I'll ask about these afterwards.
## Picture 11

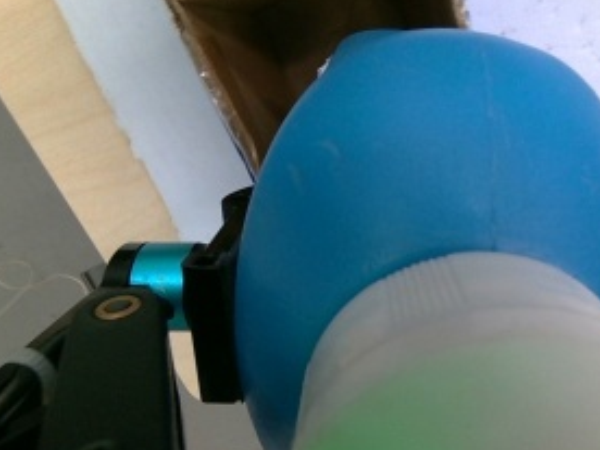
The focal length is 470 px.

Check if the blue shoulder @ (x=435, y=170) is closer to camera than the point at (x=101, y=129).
Yes.
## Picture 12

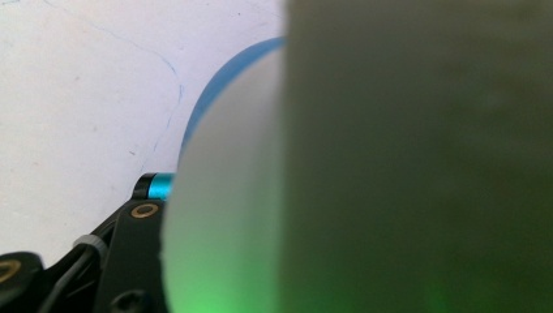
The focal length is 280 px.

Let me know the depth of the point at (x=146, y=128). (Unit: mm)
214
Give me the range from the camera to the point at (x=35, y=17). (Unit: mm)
225
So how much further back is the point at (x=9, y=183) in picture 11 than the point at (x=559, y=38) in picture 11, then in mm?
870
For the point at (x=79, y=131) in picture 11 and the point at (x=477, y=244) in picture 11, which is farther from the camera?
point at (x=79, y=131) in picture 11
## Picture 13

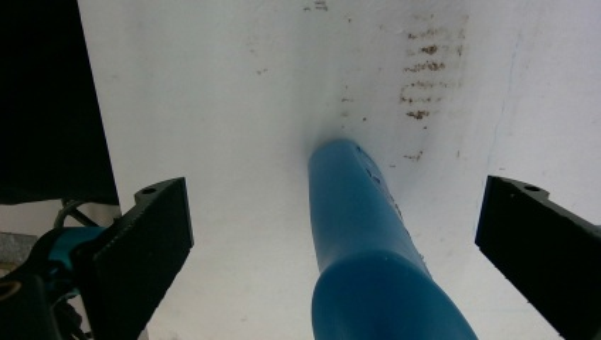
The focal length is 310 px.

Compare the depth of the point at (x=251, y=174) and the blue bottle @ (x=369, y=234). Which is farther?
point at (x=251, y=174)
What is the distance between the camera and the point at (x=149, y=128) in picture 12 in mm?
214
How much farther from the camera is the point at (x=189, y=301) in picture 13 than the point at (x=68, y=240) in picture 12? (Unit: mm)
93
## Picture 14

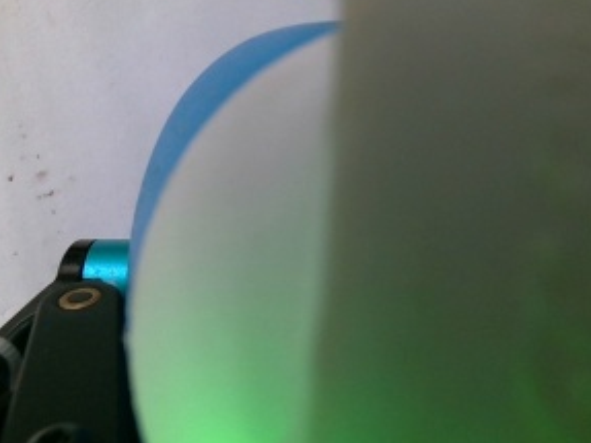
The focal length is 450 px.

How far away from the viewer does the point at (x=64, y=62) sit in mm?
221
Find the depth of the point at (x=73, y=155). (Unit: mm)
215
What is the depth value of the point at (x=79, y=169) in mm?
214
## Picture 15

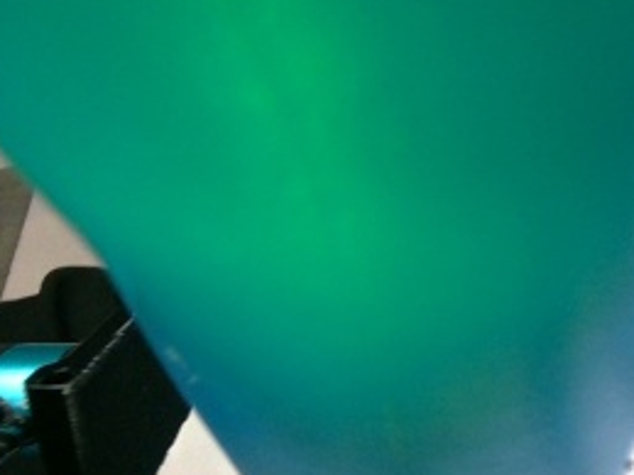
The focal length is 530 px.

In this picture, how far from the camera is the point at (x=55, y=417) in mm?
67
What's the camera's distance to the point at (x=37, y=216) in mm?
1373
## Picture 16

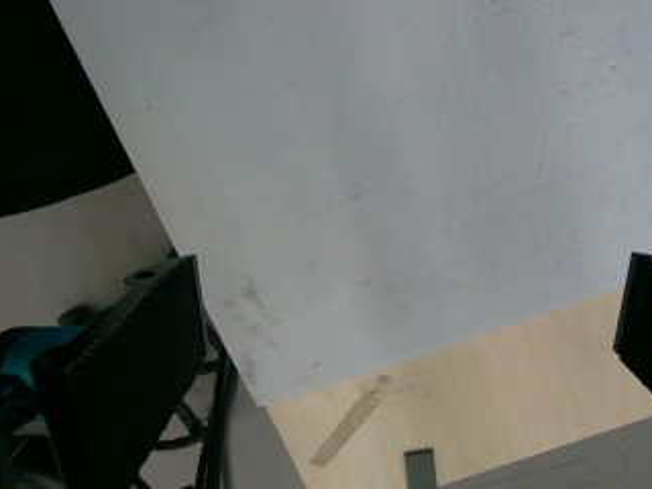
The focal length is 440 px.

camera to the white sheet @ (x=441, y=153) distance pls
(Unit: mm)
224
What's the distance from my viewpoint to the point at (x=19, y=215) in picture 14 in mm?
209
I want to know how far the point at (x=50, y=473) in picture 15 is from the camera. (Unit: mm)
68
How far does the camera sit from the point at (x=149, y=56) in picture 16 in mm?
215
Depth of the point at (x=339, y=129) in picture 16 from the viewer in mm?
222
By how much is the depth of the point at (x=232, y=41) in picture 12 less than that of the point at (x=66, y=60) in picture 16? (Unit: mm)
54
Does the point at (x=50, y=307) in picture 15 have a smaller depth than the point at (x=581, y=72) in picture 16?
No.
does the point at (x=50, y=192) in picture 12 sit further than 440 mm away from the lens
No.
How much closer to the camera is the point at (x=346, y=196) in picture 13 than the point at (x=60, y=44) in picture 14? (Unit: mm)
68
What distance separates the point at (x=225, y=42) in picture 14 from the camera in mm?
228
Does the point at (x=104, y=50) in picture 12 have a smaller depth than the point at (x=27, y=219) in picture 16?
Yes.
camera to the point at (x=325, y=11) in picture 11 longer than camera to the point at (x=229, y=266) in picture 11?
Yes.
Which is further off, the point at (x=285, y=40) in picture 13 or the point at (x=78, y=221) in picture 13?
point at (x=78, y=221) in picture 13
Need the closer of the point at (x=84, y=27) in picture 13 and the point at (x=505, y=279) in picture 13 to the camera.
point at (x=84, y=27) in picture 13
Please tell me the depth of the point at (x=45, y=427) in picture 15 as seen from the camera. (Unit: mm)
67
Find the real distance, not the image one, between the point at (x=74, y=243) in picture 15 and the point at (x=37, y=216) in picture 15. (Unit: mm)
176
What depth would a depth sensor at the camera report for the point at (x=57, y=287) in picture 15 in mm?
316
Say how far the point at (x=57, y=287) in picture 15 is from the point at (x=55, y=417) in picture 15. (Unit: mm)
275
